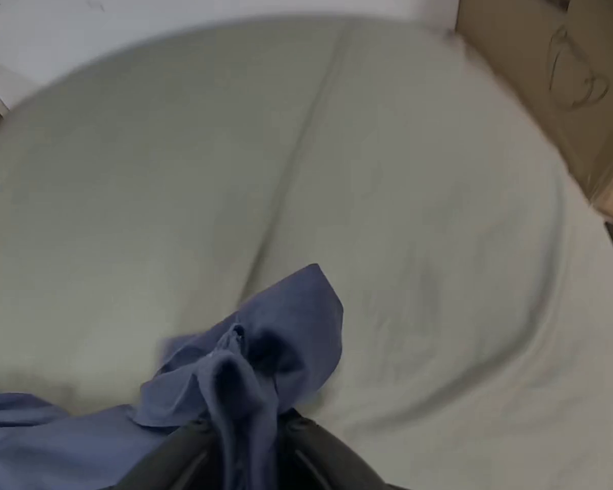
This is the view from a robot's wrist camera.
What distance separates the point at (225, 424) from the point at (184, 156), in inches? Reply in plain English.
Taking depth into account, the point at (225, 424) and the point at (184, 156) are 11 in apart.

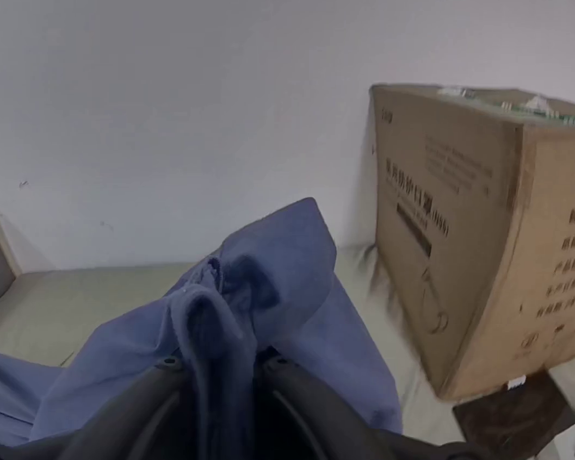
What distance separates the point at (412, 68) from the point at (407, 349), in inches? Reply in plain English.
Taking depth into account, the point at (412, 68) and the point at (407, 349) are 29 in apart.

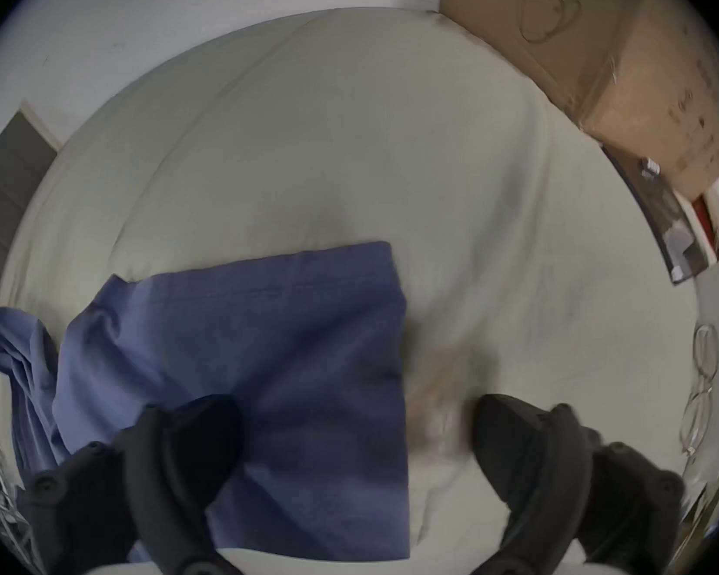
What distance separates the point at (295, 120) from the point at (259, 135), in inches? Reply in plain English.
Taking depth into account, the point at (295, 120) and the point at (259, 135) are 1 in apart.

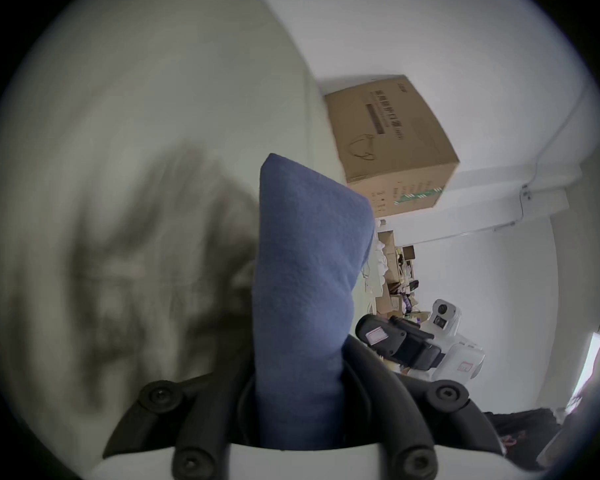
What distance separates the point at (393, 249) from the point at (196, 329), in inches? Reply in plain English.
Taking depth into account, the point at (393, 249) and the point at (196, 329) are 73 in apart.

